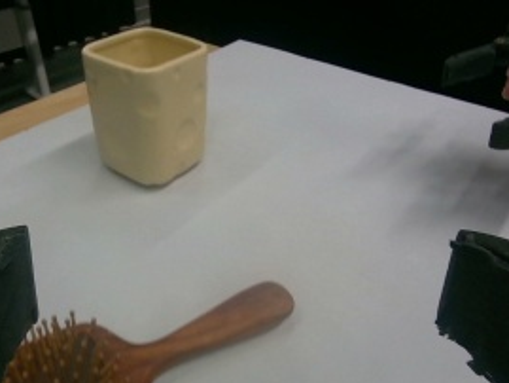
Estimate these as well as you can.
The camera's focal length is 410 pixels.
> Grasp planning: width of the cup near column 150, row 126, in cm?
9.9
> What does the cup near column 150, row 126 measure lengthwise, in cm?
14.1
> Which is closer: the cup near column 150, row 126, the handle near column 258, row 308?
handle
